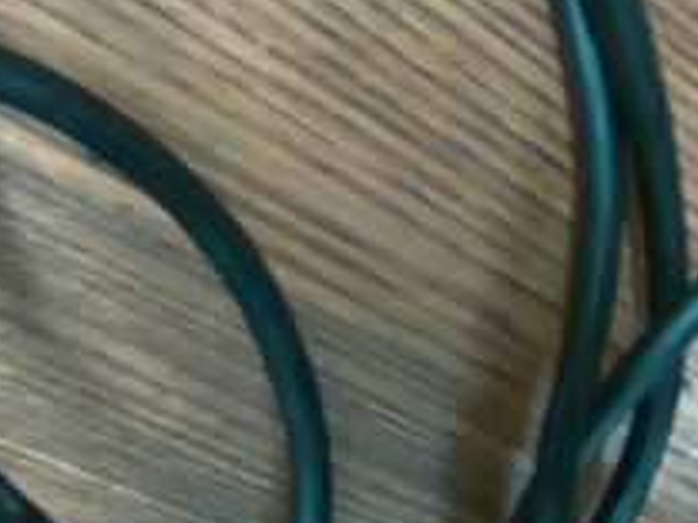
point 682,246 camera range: 0.14 m
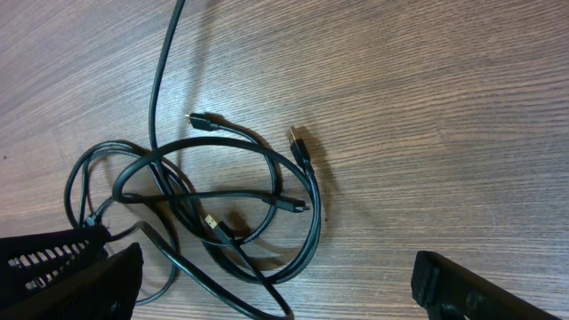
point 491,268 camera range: 0.20 m
